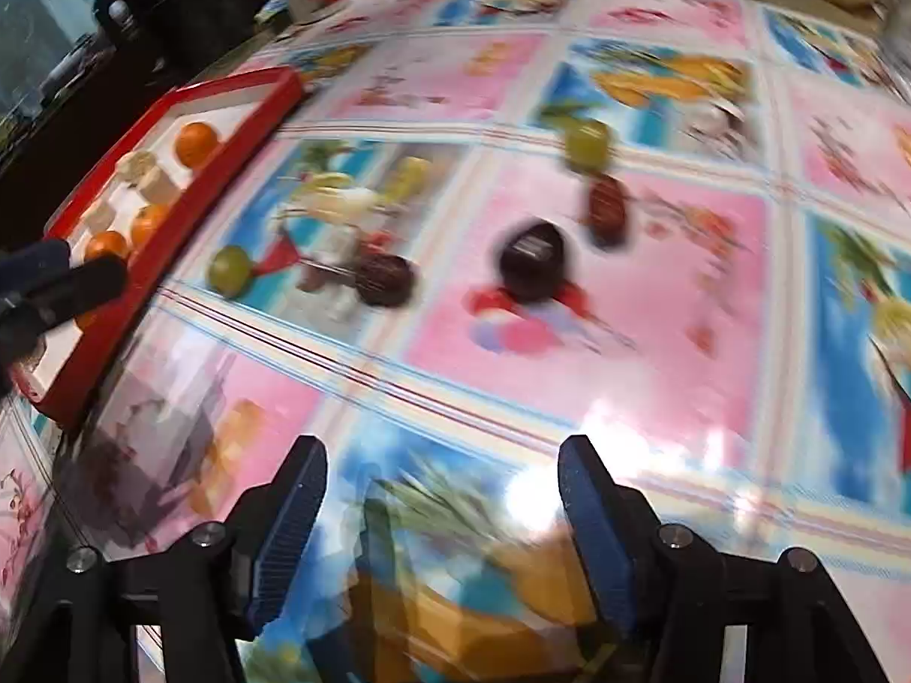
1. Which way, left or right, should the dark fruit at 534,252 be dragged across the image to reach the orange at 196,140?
left
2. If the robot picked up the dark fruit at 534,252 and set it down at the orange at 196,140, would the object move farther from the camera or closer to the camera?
farther
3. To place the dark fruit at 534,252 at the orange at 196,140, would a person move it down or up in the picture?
up
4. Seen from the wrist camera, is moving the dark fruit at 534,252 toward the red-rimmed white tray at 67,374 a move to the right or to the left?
left
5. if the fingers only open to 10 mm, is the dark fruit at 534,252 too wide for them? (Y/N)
Y
